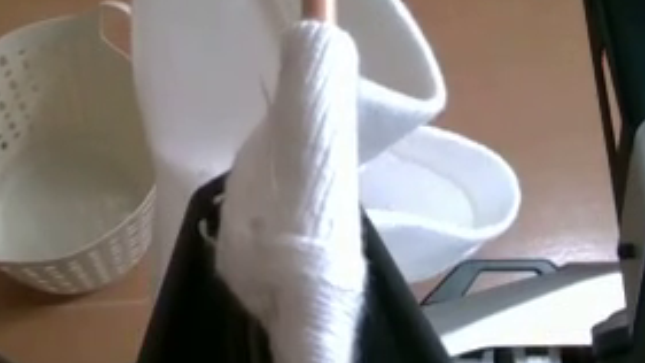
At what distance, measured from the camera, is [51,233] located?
1.25 meters

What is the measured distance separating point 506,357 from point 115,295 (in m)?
0.65

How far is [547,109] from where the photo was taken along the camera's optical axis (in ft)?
4.75

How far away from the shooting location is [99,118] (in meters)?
1.26

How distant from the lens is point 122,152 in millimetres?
1290

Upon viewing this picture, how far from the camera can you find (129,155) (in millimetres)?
1287

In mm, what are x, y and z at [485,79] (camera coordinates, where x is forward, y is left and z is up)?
(1463, -297, 188)

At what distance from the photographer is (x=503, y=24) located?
1.51m

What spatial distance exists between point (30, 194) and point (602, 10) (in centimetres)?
104.4

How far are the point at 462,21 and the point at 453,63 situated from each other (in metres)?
0.09

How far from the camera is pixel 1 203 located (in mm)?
1256

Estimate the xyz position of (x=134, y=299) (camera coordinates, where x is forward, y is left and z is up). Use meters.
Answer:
(1.277, 0.330, -0.207)

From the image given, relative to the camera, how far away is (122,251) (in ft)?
3.77

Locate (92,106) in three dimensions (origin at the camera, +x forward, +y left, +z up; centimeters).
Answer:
(123.8, 38.8, 12.8)

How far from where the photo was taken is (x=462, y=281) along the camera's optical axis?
111.4 cm
